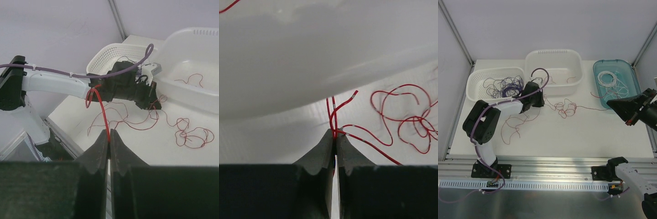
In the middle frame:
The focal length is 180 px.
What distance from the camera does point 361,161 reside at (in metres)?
0.08

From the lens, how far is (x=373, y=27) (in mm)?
197

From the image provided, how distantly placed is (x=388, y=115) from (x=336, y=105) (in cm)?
6.5

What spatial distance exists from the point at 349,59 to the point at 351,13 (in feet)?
0.16

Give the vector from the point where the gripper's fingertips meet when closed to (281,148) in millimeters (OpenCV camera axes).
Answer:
(-52, 19, 30)

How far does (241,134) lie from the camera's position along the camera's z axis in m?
0.17

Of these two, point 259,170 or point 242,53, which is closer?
point 259,170

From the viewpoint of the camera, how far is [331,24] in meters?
0.18

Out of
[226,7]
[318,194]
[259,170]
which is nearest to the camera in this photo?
[259,170]

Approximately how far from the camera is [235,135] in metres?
0.17

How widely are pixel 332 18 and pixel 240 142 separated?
152mm

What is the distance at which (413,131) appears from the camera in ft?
0.72

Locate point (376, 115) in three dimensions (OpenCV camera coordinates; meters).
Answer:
(0.056, 0.007, 0.204)

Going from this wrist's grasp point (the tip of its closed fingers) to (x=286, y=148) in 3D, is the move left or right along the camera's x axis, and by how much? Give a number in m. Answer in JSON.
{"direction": "left", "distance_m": 0.047}

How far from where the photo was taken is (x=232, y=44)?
163mm

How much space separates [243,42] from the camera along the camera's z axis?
0.17 metres

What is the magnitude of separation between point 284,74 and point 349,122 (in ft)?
0.27

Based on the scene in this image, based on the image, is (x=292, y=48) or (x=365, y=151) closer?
(x=292, y=48)

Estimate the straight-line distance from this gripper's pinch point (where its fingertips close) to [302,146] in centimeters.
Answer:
5.0

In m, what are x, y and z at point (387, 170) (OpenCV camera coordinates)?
(0.011, 0.011, 0.032)

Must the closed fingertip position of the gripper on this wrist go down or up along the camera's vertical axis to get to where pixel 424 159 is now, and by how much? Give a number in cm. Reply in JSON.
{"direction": "down", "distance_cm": 4.6}

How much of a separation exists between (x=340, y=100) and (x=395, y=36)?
101 mm

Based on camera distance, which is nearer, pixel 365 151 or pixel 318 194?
pixel 318 194

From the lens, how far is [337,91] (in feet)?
0.62

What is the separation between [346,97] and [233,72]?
11.1cm

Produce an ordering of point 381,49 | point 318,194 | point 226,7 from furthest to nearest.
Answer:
1. point 381,49
2. point 226,7
3. point 318,194

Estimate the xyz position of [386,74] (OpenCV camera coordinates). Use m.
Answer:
(0.067, -0.040, 0.204)
